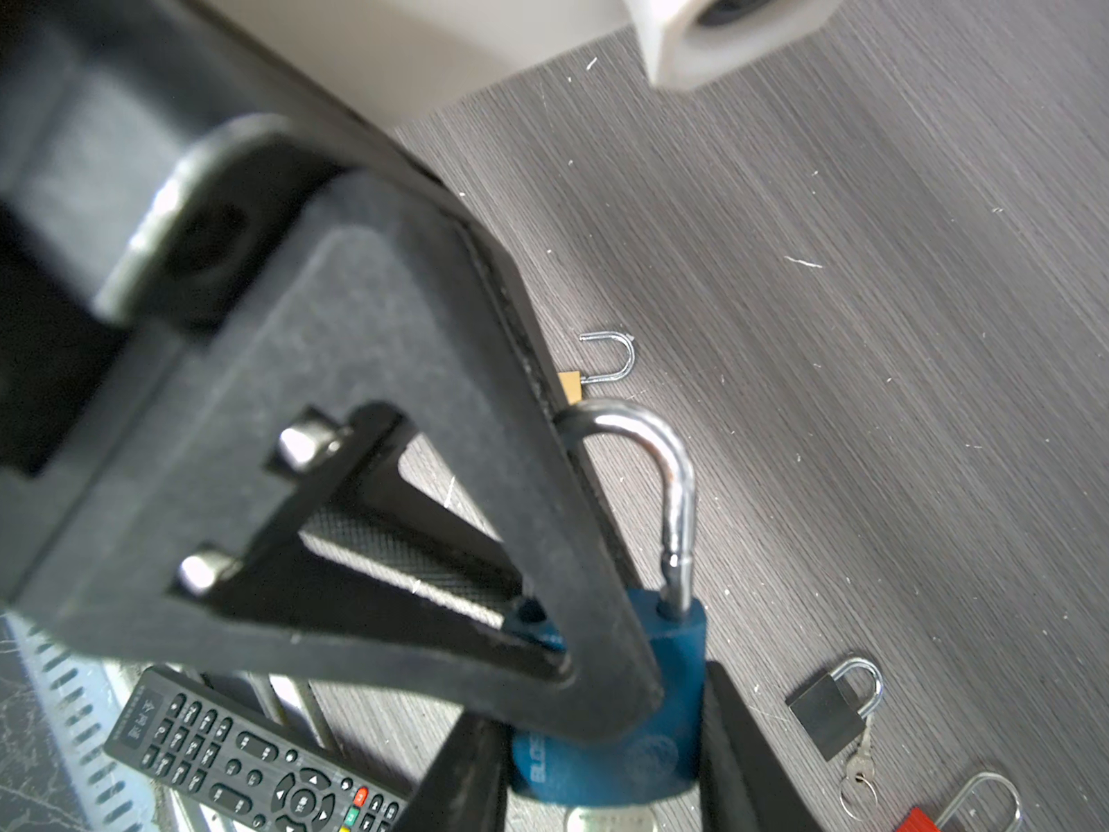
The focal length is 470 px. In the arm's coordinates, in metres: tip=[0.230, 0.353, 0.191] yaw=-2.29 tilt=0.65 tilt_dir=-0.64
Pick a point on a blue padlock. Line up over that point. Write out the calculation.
Blue padlock: at (606, 774)
Where the gripper would land: (599, 687)
Error right in the image: about 0.002 m
Error up in the image: about -0.009 m
Image right, in the arm's axes = (cos(yaw), sin(yaw)) = (cos(-2.29), sin(-2.29)) = (-0.659, -0.752)
Image up, in the arm's axes = (-sin(yaw), cos(yaw)) = (0.752, -0.659)
Move = error right * image right + error up * image up = 0.002 * (-0.659, -0.752) + (-0.009) * (0.752, -0.659) = (-0.008, 0.004) m
New position = tip + move = (0.230, 0.353) + (-0.008, 0.004) = (0.222, 0.357) m
Distance to move = sqrt((-0.008)^2 + 0.004^2) = 0.009 m
Lined up before the move (within 0.02 m)? 0.009 < 0.02, so yes
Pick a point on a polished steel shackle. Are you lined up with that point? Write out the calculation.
Polished steel shackle: at (677, 496)
Where the gripper would land: (599, 687)
Error right in the image: about 0.016 m
Error up in the image: about 0.035 m
Image right, in the arm's axes = (cos(yaw), sin(yaw)) = (cos(-2.29), sin(-2.29)) = (-0.659, -0.752)
Image up, in the arm's axes = (-sin(yaw), cos(yaw)) = (0.752, -0.659)
Move = error right * image right + error up * image up = 0.016 * (-0.659, -0.752) + 0.035 * (0.752, -0.659) = (0.016, -0.035) m
New position = tip + move = (0.230, 0.353) + (0.016, -0.035) = (0.246, 0.318) m
Distance to move = sqrt(0.016^2 + (-0.035)^2) = 0.038 m
Lined up (within 0.02 m)? 0.038 >= 0.02, so no
